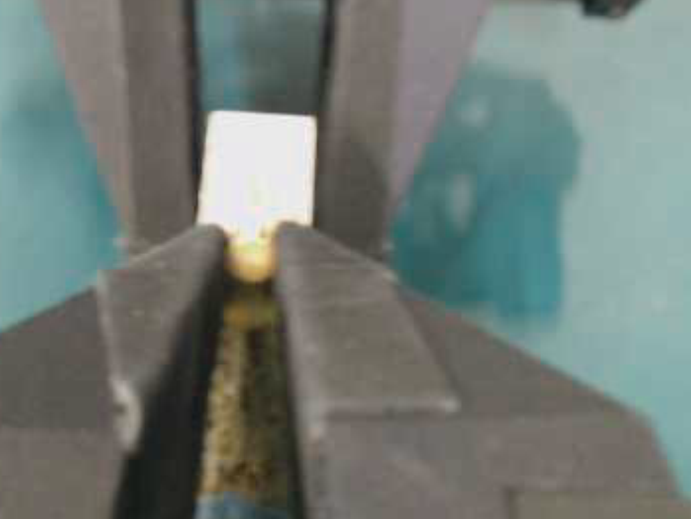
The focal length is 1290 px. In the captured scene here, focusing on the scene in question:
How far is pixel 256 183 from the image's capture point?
0.176 metres

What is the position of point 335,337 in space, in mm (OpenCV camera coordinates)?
(-1, 7, 112)

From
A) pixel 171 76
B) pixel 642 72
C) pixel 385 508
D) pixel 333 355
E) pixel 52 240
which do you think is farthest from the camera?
pixel 642 72

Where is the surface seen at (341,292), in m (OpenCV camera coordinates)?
(0.000, 0.003, 0.127)

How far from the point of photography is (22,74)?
0.884 feet

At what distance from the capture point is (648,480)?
8.2cm

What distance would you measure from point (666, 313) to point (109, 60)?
11.5 cm

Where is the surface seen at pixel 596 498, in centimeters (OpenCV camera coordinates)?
(1.5, 1.5, 8.0)

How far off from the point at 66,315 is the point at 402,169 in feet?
0.327

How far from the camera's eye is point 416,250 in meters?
0.251

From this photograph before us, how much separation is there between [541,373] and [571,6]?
0.204 metres

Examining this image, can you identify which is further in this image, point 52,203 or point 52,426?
point 52,203

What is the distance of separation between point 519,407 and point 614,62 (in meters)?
0.202

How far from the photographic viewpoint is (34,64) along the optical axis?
0.271m

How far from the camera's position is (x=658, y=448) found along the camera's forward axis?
0.085m

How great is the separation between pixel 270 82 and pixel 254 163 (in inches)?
3.88

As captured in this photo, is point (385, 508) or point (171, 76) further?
point (171, 76)

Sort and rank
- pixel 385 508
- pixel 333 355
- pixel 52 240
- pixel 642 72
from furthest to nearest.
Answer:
1. pixel 642 72
2. pixel 52 240
3. pixel 333 355
4. pixel 385 508

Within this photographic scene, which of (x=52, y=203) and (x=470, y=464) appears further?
(x=52, y=203)

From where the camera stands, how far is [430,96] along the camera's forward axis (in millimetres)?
209

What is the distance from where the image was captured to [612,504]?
0.263 ft

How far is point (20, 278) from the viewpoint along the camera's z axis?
9.52 inches

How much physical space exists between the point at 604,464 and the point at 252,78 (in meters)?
0.200
